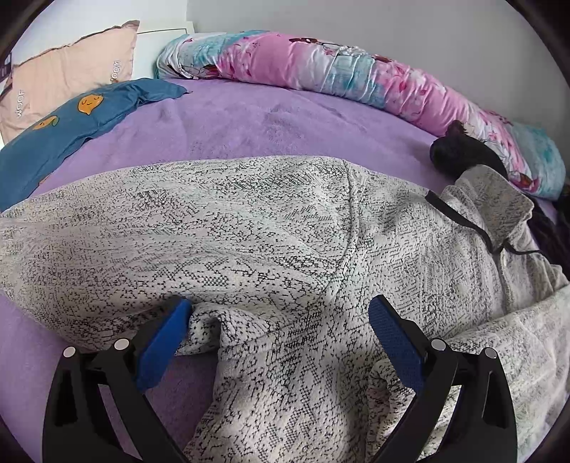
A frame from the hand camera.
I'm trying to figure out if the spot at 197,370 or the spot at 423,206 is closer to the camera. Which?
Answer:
the spot at 197,370
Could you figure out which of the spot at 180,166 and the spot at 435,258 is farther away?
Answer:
the spot at 180,166
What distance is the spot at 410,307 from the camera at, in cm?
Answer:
13.6 centimeters
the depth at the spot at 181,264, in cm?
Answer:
12.2 centimeters
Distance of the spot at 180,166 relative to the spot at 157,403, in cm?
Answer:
21.6 centimeters
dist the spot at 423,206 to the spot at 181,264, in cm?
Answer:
23.5 centimeters
